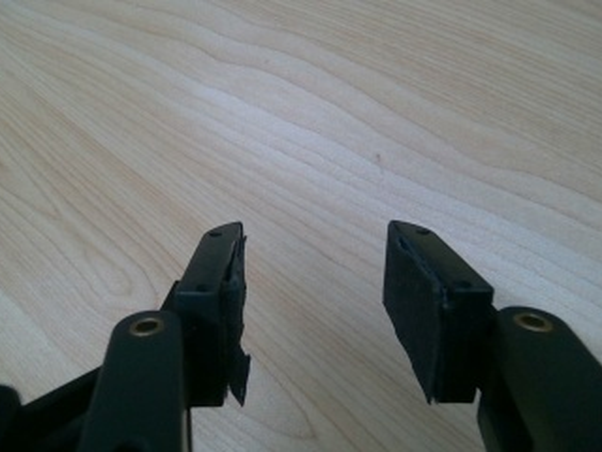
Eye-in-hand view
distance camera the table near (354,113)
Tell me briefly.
Roughly 7 in.
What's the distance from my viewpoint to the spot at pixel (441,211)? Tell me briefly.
Roughly 6 in from the viewpoint.
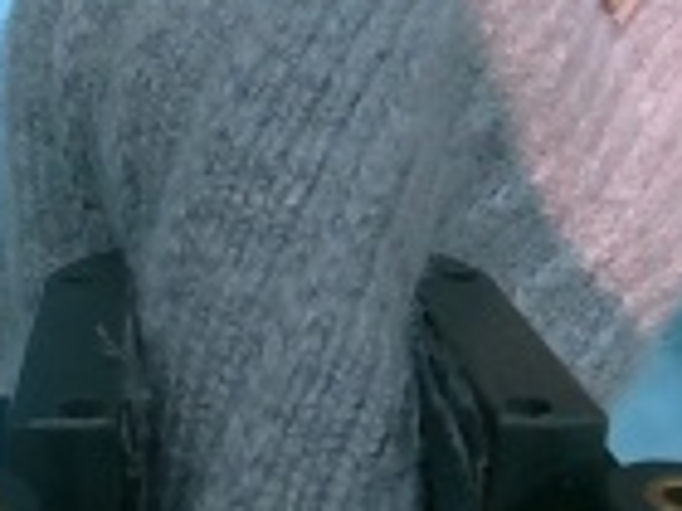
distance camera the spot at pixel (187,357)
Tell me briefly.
Roughly 3 in.
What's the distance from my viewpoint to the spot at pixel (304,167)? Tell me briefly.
Roughly 4 in from the viewpoint.
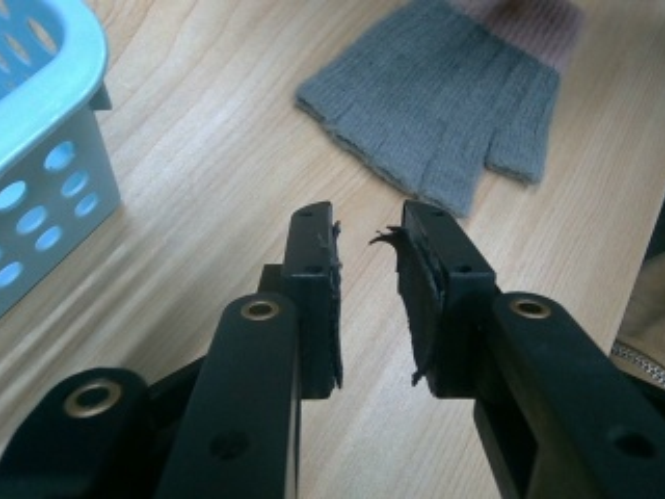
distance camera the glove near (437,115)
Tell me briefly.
Roughly 8 in.
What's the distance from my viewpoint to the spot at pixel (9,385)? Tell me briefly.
Roughly 6 in from the viewpoint.
